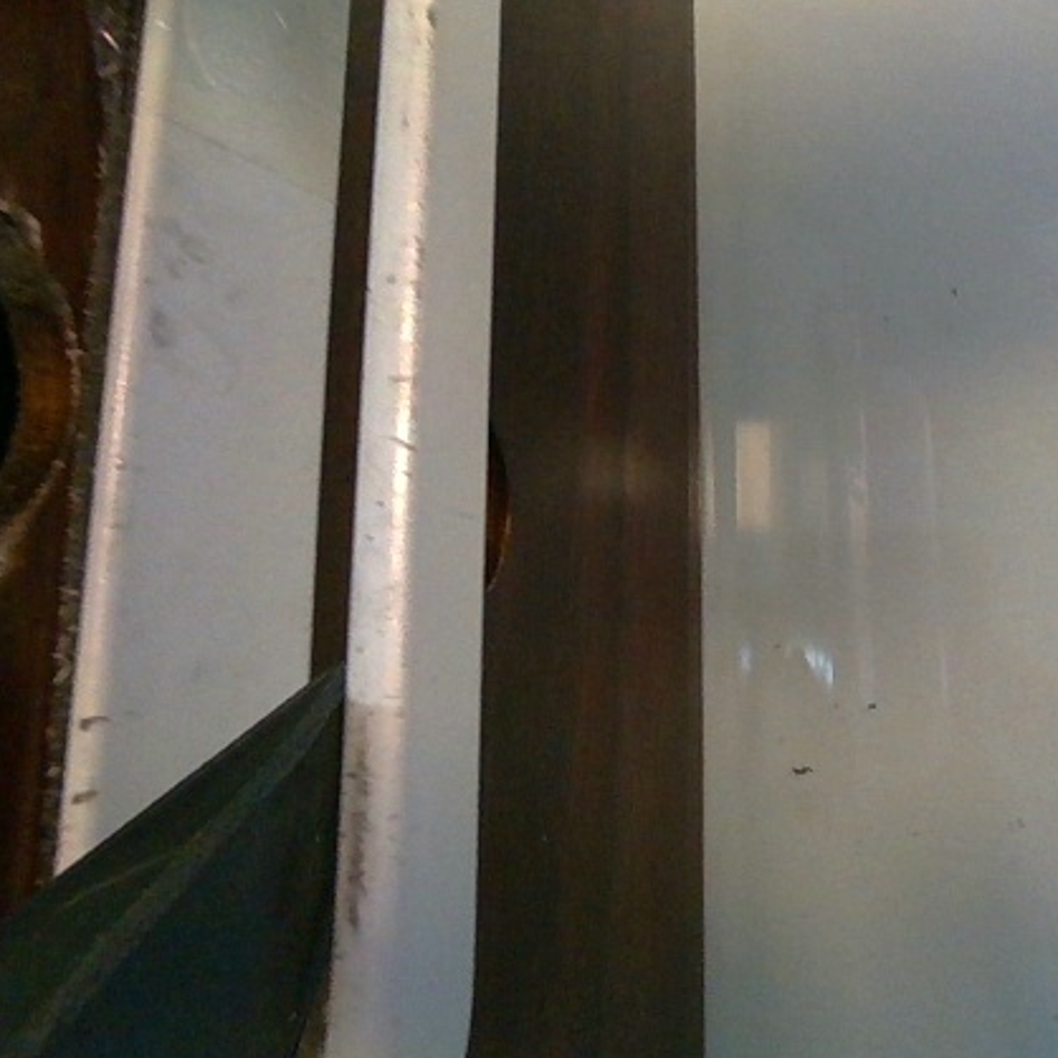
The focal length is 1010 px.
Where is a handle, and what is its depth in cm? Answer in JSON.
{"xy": [416, 375], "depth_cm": 9.9}
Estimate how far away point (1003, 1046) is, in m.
0.22
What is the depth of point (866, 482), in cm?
25.7
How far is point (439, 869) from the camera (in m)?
0.10
